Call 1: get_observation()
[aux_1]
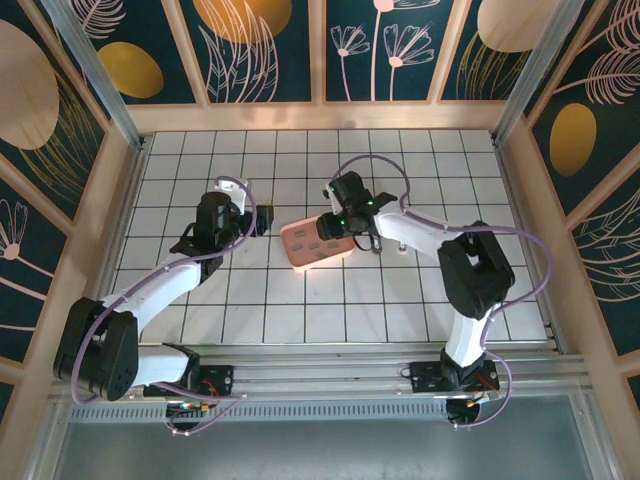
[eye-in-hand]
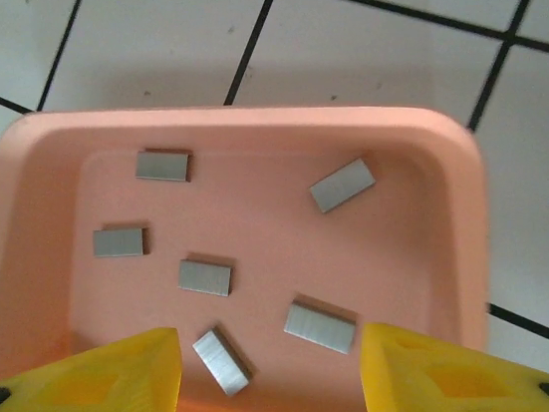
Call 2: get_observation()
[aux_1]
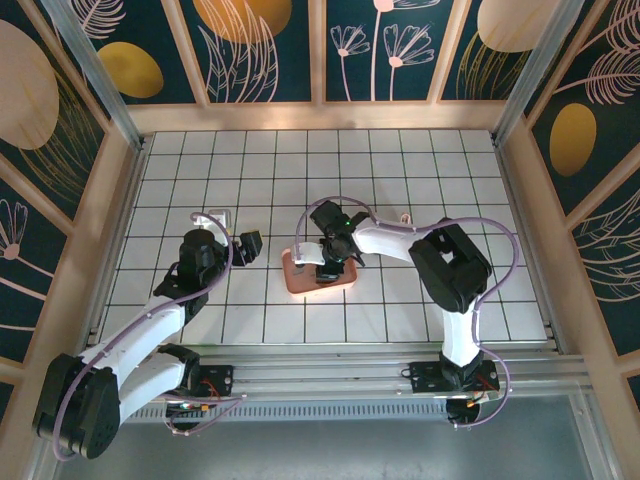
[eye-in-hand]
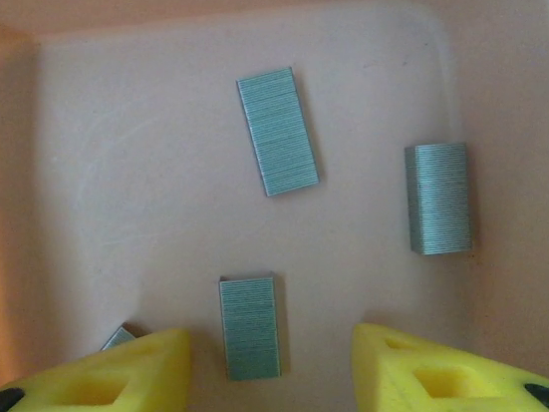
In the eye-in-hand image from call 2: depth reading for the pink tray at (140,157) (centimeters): 9.3
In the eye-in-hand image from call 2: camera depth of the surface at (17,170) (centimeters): 9.0
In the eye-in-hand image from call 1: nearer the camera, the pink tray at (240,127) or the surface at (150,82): pink tray at (240,127)
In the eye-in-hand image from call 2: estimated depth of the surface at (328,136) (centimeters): 9.5
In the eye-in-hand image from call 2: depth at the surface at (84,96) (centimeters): 9.1
